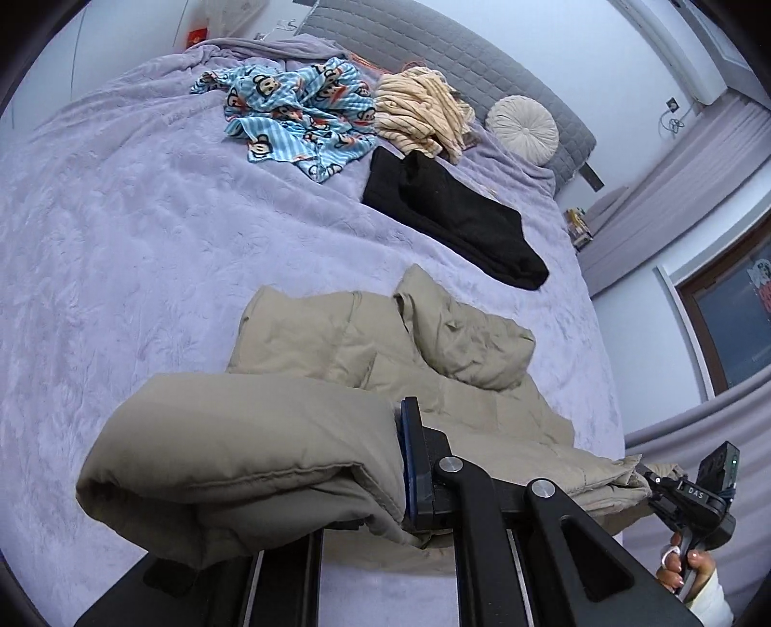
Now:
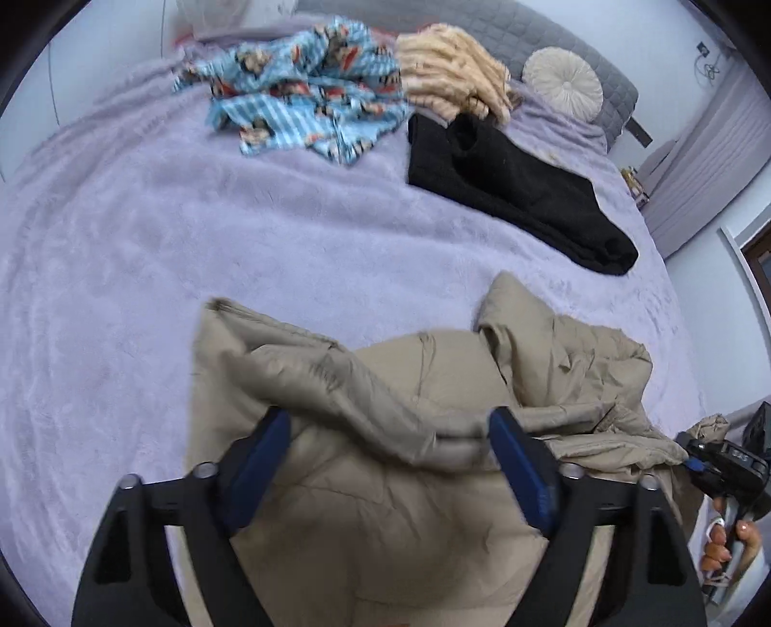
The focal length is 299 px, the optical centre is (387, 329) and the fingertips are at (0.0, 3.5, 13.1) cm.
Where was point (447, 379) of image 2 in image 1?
[366, 318]
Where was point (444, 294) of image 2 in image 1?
[374, 275]
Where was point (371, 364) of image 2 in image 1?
[319, 303]
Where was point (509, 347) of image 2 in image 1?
[411, 307]
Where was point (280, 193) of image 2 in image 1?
[273, 194]
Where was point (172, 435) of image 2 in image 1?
[182, 332]
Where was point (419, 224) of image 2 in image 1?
[364, 229]
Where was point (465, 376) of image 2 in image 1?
[378, 319]
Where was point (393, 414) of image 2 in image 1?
[329, 328]
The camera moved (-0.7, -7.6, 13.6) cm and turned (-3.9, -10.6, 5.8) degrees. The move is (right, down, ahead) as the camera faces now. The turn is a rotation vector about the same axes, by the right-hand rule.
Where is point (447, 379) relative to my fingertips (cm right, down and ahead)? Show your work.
Match in image 1: (366, 318)
Lens distortion: small
Without the rotation = (366, 318) rotated by (3.9, 10.6, -5.8) degrees = (419, 297)
Shift in y = 297 − 379 = -82 px
Pixels from centre = 297 − 329 = -32 px
Depth = (focal length × move down − pixels from centre × move ahead) ÷ shift = (299 × (-7.6) − (-32) × 13.6) ÷ (-82) = (-2272.4 − (-435.2)) ÷ (-82) = -1837.2 ÷ (-82) = 22.4 cm
Right of the camera = (x − centre x) × depth ÷ focal length = (447 − 387) × 22.4 ÷ 299 = 4.5 cm
Down from the camera = (y − centre y) × depth ÷ focal length = (379 − 329) × 22.4 ÷ 299 = 3.7 cm
Offset = (right, down, depth) − fingertips = (4.5, 3.7, 22.4) − (0.0, 3.5, 13.1) = (4.5, 0.2, 9.3) cm
Would closing now pinch that exact spot? no
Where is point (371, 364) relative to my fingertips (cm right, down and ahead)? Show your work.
Match in image 1: (319, 303)
Lens distortion: small
Without the rotation = (319, 303) rotated by (3.9, 10.6, -5.8) degrees = (372, 287)
Shift in y = 287 − 364 = -77 px
Pixels from centre = 287 − 329 = -42 px
Depth = (focal length × move down − pixels from centre × move ahead) ÷ shift = (299 × (-7.6) − (-42) × 13.6) ÷ (-77) = (-2272.4 − (-571.2)) ÷ (-77) = -1701.2 ÷ (-77) = 22.1 cm
Right of the camera = (x − centre x) × depth ÷ focal length = (371 − 387) × 22.1 ÷ 299 = -1.2 cm
Down from the camera = (y − centre y) × depth ÷ focal length = (364 − 329) × 22.1 ÷ 299 = 2.6 cm
Offset = (right, down, depth) − fingertips = (-1.2, 2.6, 22.1) − (0.0, 3.5, 13.1) = (-1.2, -0.9, 9.0) cm
Would closing now pinch that exact spot? no
